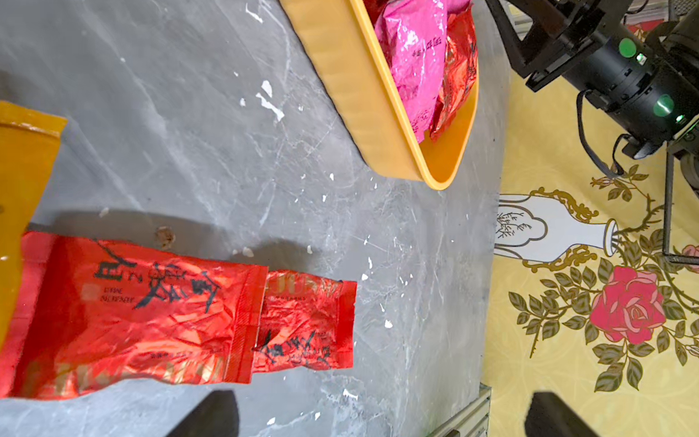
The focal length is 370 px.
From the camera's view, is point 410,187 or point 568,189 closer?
point 410,187

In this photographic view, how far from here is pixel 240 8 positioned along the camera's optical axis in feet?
0.694

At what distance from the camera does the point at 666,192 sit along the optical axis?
1.953 feet

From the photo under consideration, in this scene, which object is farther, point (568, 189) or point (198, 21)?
point (568, 189)

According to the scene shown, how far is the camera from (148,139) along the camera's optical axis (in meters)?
0.179

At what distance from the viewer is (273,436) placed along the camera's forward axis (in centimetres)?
25.8

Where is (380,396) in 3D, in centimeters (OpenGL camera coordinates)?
(3.3, -16.6, -37.6)

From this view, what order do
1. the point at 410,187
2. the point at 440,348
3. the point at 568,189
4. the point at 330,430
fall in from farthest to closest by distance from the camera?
1. the point at 568,189
2. the point at 440,348
3. the point at 410,187
4. the point at 330,430

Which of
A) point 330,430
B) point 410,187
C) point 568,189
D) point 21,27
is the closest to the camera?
point 21,27

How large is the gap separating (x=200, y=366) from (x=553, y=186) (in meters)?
0.744

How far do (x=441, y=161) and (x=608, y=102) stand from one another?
0.495 feet

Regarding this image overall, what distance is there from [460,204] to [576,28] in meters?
0.287

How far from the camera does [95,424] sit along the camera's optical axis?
171mm

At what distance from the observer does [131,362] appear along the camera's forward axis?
0.152 m

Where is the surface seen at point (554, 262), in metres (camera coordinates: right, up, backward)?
(0.408, -0.081, -0.707)

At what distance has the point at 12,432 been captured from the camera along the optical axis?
15.0cm

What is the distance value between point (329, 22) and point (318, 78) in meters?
0.055

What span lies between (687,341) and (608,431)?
0.194m

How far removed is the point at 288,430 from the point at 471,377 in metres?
0.455

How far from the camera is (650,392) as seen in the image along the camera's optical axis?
1.963 feet

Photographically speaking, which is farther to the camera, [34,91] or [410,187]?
[410,187]

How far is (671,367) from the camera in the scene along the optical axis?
58.5cm

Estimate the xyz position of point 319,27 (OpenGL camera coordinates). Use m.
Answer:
(-0.017, 0.110, -0.223)
